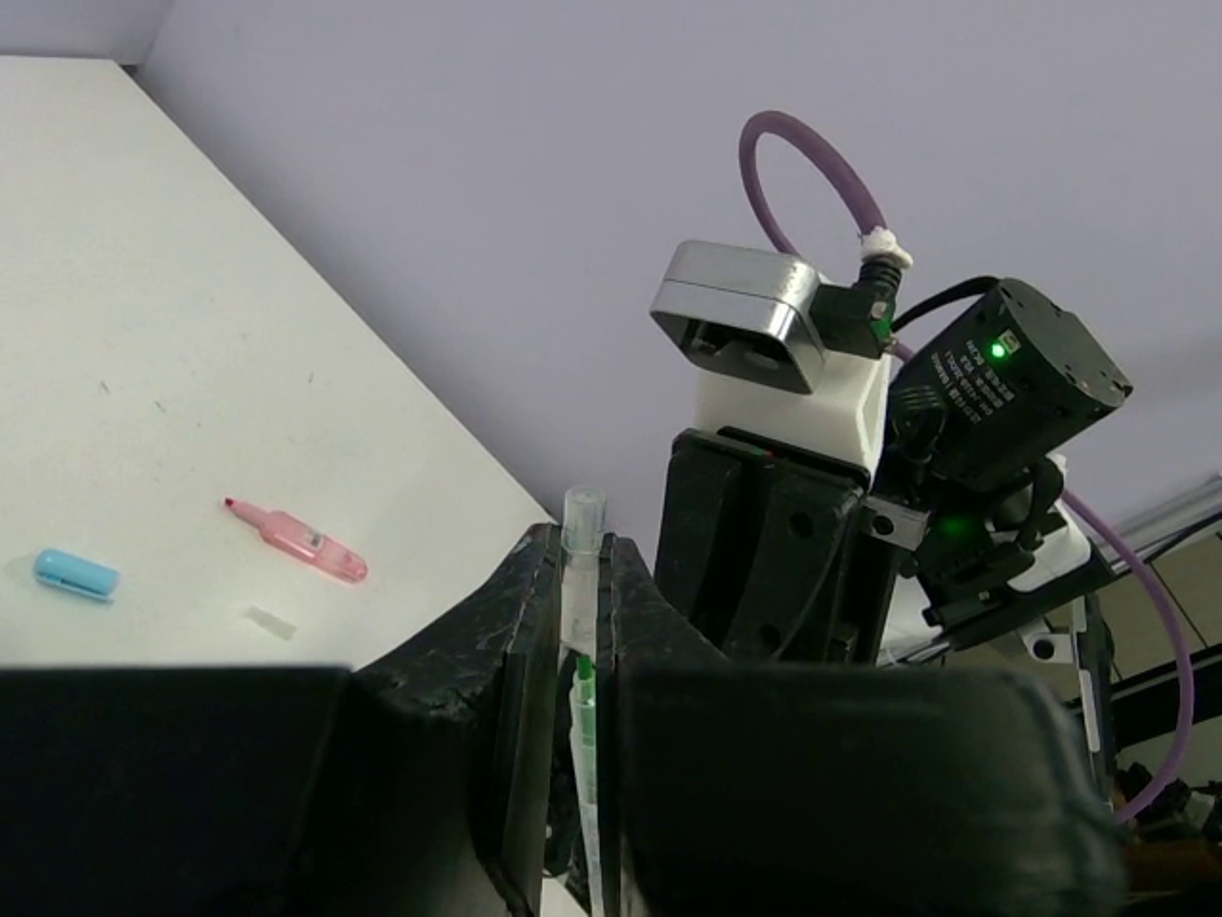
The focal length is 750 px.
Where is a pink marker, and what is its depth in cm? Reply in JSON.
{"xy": [287, 533], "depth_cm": 55.9}
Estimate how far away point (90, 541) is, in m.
0.463
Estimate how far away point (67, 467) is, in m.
0.477
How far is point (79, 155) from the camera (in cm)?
62.6
